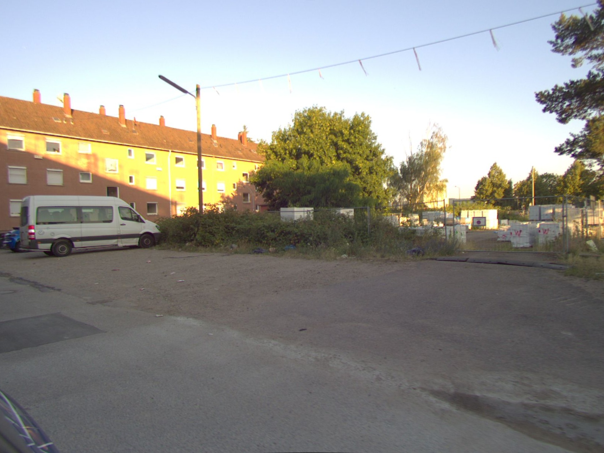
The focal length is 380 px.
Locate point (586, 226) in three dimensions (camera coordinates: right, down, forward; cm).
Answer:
(1345, -2, 1740)

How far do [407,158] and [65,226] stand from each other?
39.8 m

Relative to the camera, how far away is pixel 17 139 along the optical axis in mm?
33813

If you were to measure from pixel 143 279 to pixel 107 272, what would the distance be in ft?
7.30

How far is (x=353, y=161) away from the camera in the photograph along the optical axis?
29116 mm

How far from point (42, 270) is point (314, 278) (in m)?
9.09

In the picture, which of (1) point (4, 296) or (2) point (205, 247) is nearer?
(1) point (4, 296)

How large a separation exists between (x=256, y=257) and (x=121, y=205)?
9768 millimetres

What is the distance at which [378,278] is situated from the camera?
8.52m

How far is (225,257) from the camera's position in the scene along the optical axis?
44.9 ft

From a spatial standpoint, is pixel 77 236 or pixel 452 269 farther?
pixel 77 236

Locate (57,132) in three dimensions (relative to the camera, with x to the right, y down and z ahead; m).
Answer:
(-22.77, -8.54, 35.89)

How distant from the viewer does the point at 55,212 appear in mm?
17479

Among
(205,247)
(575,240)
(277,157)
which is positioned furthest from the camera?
(277,157)

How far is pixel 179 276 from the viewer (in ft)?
32.6

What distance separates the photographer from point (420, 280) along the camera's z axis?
801 centimetres

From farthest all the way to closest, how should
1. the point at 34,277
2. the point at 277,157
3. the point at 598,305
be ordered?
the point at 277,157
the point at 34,277
the point at 598,305

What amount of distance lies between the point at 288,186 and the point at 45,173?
25.2 m

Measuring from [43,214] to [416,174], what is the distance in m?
39.6

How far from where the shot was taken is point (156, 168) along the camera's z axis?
43.1 metres

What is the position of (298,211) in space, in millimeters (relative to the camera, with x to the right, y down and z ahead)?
(-154, -785, 21083)

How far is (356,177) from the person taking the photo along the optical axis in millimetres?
29336

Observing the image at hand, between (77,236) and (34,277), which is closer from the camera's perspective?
(34,277)
